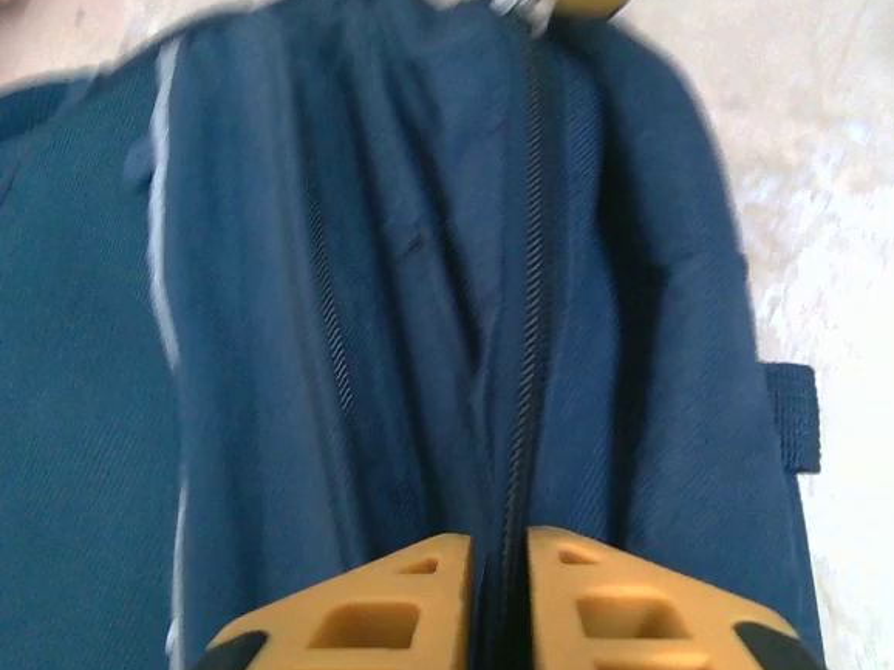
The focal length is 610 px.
How far forward of the tool tip is the bag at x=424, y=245, along the tool axis? Answer: 57 millimetres
Relative to the gripper's current aim, how far over and up or down is the bag? Answer: Left: 15 millimetres, up: 32 millimetres
